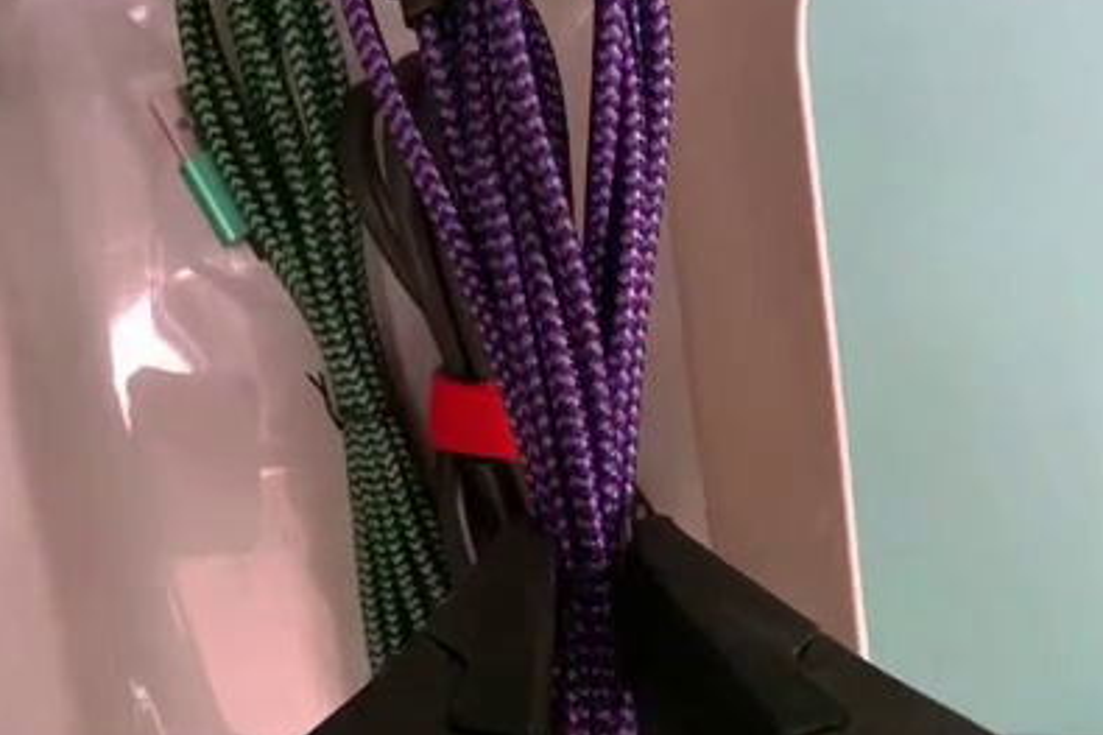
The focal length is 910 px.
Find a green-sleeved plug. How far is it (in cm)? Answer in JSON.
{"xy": [205, 183], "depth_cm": 16.8}
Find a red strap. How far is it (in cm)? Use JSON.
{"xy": [473, 431], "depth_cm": 15.4}
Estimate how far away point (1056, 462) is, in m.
0.202
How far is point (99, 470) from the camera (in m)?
0.173
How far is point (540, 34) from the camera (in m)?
0.100
